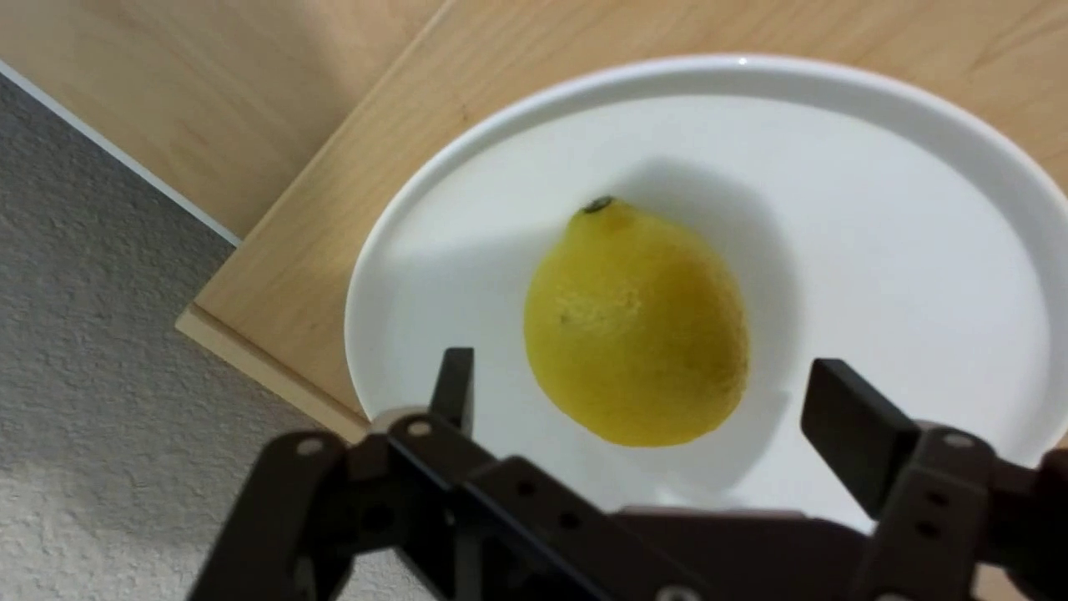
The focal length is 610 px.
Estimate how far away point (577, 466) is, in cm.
28.1
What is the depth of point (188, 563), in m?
0.332
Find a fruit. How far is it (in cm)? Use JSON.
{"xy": [638, 333], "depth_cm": 17.3}
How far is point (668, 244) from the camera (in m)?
0.181
